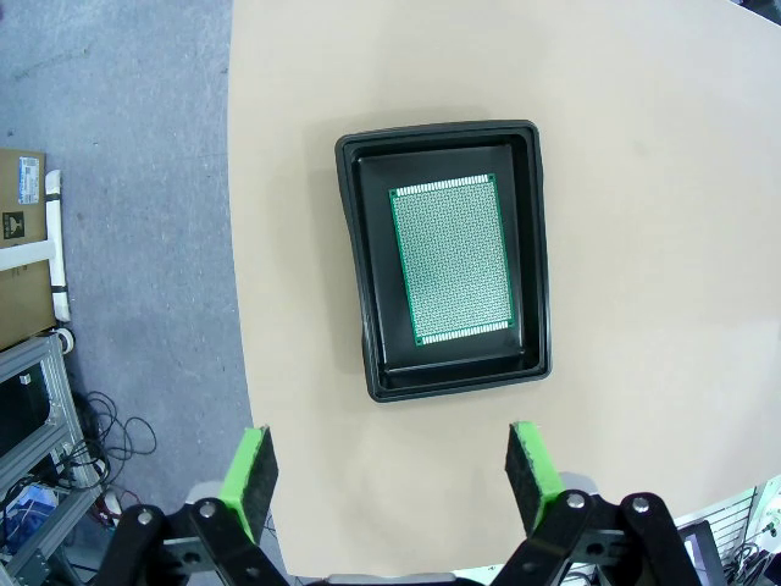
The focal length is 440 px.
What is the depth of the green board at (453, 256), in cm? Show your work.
True size ≈ 11.8 cm
Endpoints: (441, 181), (467, 334)
Size in the image = sqrt((467 - 441)^2 + (334 - 181)^2) = 155 px
Distance from the camera = focal length * true size / size in the image = 440 * 11.8 / 155 = 33.5 cm
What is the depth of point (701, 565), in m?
0.53
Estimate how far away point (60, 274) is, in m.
1.14
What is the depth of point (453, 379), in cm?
32.3
